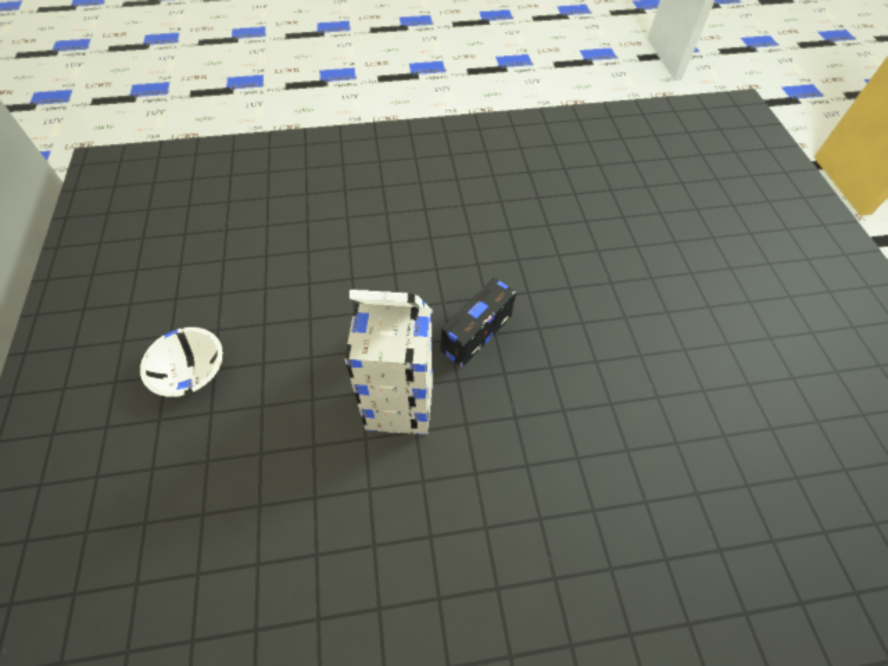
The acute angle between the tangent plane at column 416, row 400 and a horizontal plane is 90°.
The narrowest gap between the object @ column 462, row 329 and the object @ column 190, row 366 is 24.2 cm.
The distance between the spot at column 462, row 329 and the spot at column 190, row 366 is 31.3 cm.
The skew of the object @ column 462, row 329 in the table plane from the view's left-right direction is 49°.
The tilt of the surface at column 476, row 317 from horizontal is 0°.
